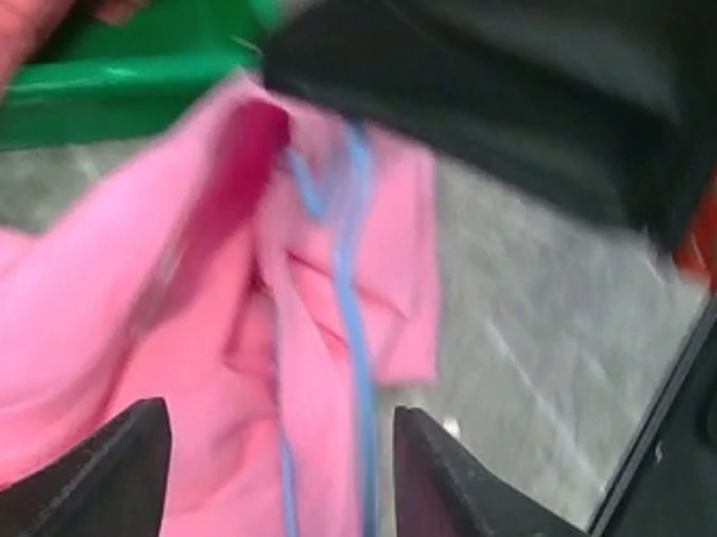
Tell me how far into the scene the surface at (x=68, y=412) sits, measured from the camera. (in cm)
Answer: The surface at (x=68, y=412) sits about 26.7 centimeters away.
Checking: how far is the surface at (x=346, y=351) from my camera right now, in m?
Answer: Roughly 0.288 meters.
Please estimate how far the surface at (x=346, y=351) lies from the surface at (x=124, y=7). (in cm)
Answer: Around 23.0 centimeters, point to point.
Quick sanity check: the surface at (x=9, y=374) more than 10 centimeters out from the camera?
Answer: Yep.
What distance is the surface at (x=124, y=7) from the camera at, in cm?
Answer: It's about 41.2 centimeters away.
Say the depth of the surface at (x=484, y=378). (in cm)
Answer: 38.1 centimeters from the camera.
